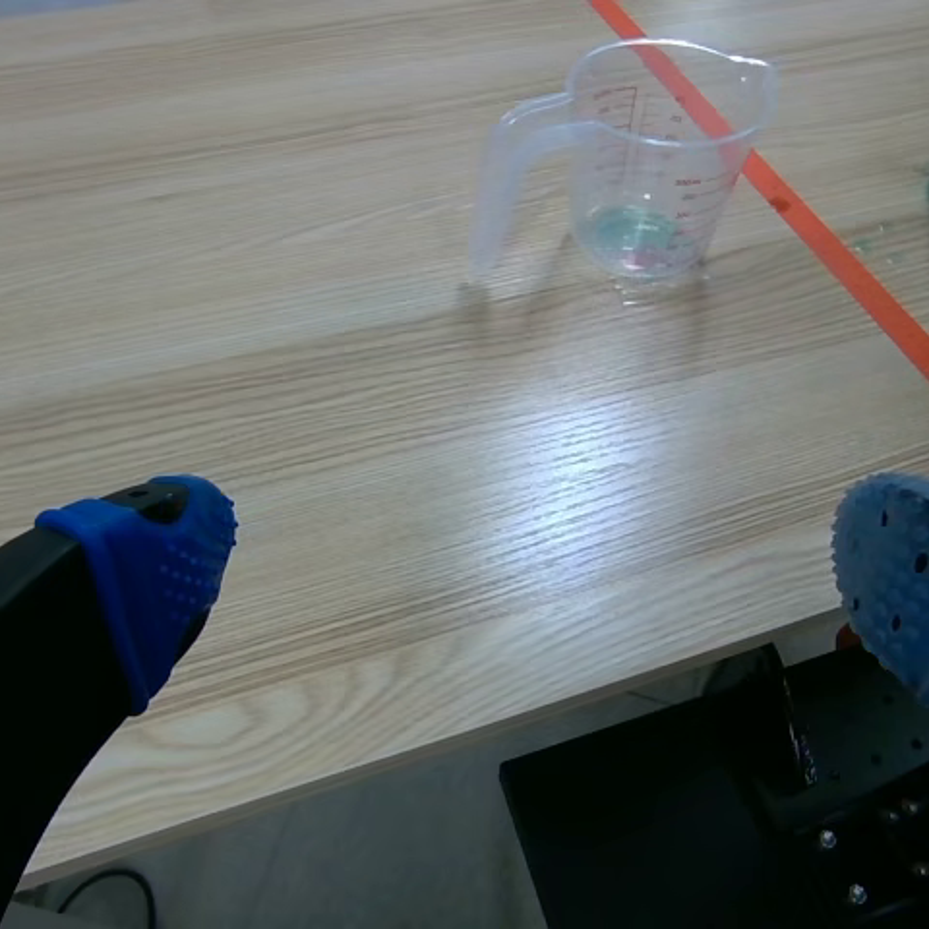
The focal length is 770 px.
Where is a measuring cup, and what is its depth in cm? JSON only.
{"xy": [655, 169], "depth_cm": 33.0}
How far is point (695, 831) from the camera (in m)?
0.451
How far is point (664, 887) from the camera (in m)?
0.436
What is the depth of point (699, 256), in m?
0.397
